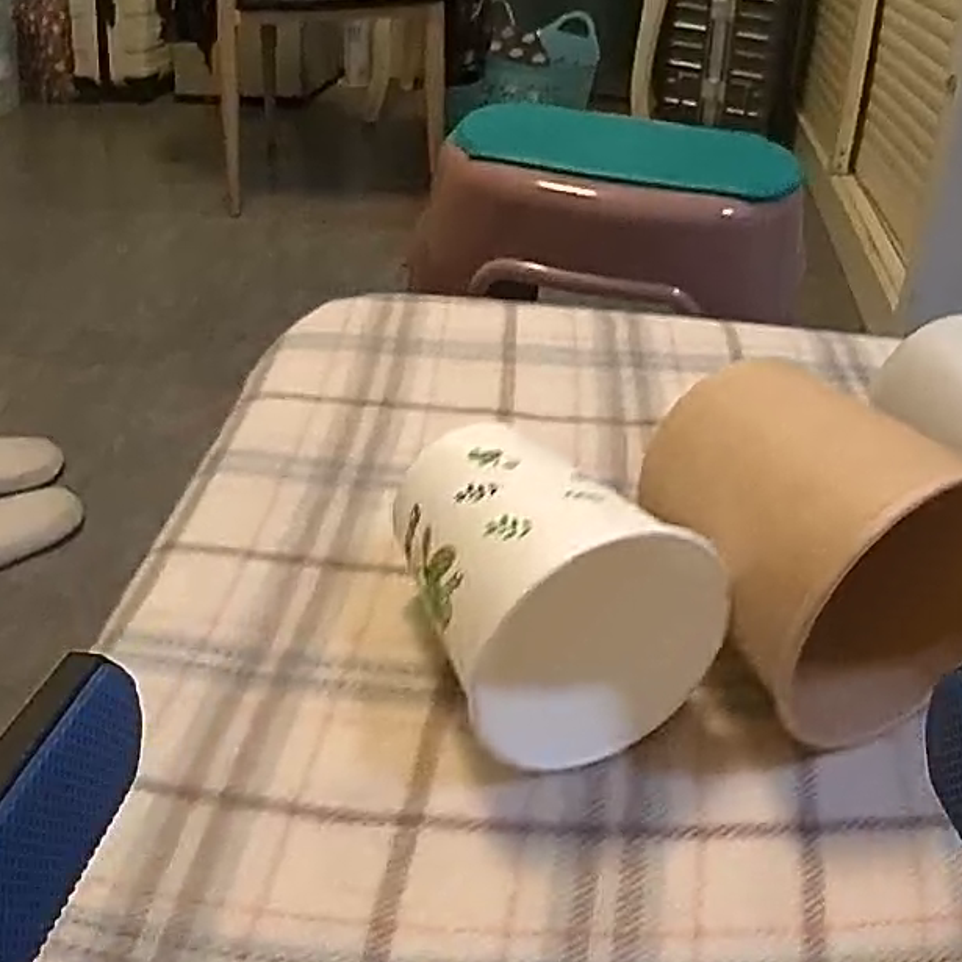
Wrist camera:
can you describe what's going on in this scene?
a couple of paper cups are lying on their sides on a surface covered with checked cloth, with part of a white object at the right edge. behind them there's a stool, some wooden legs of a piece of furniture and a blue basket on a grey floor. blue gripper fingers poke in from both sides at the bottom.
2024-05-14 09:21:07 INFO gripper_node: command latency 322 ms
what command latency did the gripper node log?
the gripper node logged a command latency of 322 ms.
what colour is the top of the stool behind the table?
the top of the stool is teal green.
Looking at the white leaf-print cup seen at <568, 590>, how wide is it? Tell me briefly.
6.5 centimeters or so.
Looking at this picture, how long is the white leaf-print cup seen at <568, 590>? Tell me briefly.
Maybe 9.1 centimeters.
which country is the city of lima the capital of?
peru
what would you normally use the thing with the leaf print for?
holding a drink
